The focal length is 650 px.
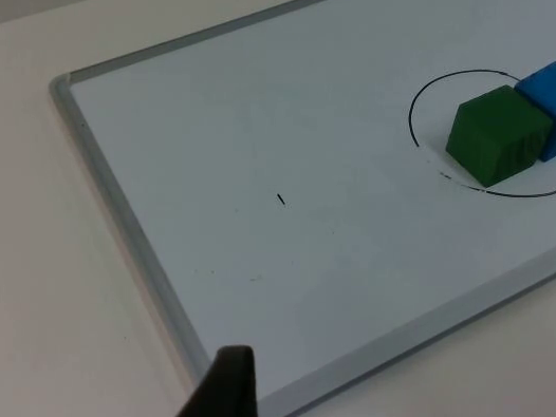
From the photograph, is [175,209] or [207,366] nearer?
[207,366]

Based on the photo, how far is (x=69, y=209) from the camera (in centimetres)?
51.1

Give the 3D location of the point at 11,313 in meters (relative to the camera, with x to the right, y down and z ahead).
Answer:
(-0.184, 0.072, 0.449)

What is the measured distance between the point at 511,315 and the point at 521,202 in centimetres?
10.3

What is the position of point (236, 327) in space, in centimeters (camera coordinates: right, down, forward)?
(-2.8, 8.0, 43.5)

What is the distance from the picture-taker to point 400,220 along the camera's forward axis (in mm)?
492

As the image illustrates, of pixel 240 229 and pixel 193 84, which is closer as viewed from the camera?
pixel 240 229

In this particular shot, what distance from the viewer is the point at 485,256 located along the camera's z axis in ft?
1.54

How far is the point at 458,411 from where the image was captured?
39.7 cm

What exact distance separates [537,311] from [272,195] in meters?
0.21

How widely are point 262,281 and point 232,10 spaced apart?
35.4cm

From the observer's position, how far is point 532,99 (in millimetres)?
502

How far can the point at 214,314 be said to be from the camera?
44.2 centimetres

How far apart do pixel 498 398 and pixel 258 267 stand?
0.18 metres

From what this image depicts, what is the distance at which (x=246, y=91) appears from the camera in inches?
23.52

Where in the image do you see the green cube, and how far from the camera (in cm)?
[497, 135], 47.9 cm

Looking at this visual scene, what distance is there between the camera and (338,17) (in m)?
0.67

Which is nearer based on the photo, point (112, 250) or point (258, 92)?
point (112, 250)
